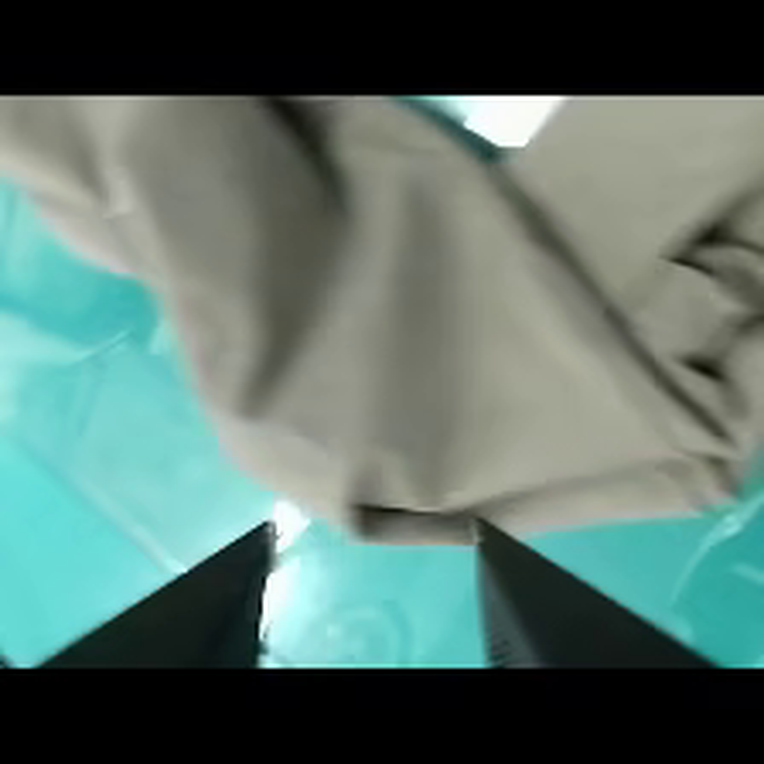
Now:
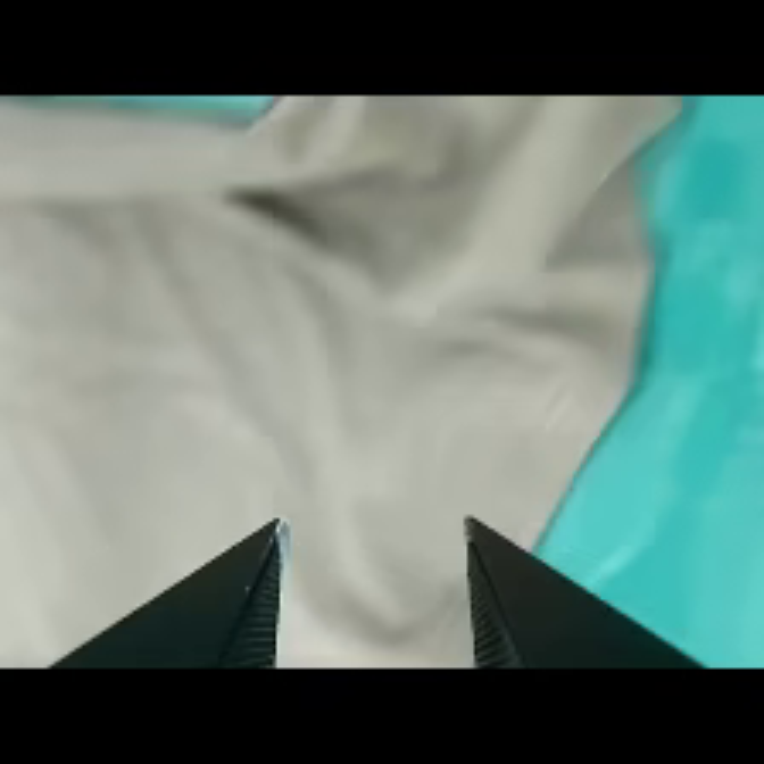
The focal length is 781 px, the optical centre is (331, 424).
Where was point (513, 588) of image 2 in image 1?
on the gripper
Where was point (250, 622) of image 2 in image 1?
on the gripper
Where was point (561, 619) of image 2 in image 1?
on the gripper
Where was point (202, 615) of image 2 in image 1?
on the gripper
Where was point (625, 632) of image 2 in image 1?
on the gripper
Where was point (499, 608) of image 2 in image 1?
on the gripper
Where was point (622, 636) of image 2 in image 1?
on the gripper
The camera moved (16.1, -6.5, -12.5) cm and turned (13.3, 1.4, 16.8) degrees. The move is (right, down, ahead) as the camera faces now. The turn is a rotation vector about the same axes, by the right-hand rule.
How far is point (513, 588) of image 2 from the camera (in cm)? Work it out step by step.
Match in image 1: it moves with the camera, so can't triangulate
Depth by eye ≈ 13.9 cm
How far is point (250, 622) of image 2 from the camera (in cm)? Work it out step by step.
Match in image 1: it moves with the camera, so can't triangulate
Depth by eye ≈ 13.7 cm
